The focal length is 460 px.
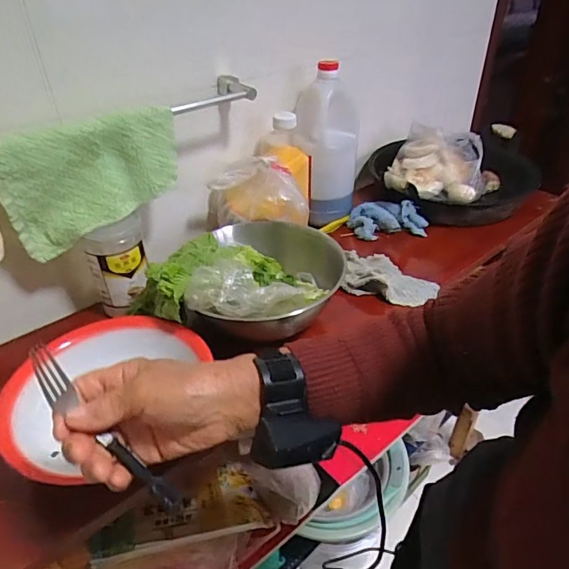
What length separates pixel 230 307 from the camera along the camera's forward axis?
21.74 inches

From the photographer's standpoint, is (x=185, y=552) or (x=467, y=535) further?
(x=185, y=552)

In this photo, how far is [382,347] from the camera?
390 millimetres

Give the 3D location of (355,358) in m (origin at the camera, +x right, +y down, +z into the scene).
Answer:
(0.060, 0.063, 0.386)

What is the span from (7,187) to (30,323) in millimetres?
232

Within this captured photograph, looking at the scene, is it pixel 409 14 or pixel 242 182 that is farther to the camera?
pixel 409 14

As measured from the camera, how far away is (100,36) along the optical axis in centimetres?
86.6

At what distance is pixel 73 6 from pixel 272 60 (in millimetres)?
426

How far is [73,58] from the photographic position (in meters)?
0.999

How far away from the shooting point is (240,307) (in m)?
0.556

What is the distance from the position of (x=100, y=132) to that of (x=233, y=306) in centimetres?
26.9

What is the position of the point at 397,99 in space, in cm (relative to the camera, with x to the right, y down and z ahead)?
(27.4, -44.8, 110.3)

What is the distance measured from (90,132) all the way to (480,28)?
98.0 centimetres

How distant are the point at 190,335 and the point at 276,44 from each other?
0.465 meters

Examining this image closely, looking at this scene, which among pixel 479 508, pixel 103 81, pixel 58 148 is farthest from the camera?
pixel 103 81

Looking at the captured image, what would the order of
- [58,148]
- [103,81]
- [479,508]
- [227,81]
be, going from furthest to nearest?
[103,81], [227,81], [58,148], [479,508]

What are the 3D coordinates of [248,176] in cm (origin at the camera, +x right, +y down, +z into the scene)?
(-5.7, -17.2, 72.7)

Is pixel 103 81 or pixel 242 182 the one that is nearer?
pixel 242 182

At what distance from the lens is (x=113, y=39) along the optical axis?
2.765 ft

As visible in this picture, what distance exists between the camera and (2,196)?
1.722 ft

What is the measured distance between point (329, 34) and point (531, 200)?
0.501m

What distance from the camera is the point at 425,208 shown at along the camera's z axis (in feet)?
2.765

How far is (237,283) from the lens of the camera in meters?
0.551
